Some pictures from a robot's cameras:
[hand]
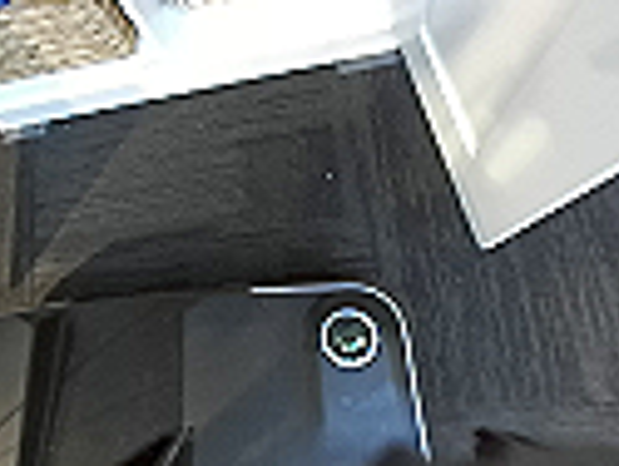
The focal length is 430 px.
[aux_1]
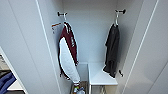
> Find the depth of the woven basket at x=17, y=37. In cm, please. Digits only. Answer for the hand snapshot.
64.6
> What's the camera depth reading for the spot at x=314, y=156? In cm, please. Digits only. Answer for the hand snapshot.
76.7
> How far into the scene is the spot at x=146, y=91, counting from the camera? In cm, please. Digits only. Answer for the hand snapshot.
78.1
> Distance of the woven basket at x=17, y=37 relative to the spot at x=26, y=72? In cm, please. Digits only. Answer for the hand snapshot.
9.5
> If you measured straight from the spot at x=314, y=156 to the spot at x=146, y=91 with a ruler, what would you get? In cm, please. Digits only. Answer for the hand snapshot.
33.9
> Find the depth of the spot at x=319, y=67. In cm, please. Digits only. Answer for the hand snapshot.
79.8
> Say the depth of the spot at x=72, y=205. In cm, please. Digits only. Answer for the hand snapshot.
78.4
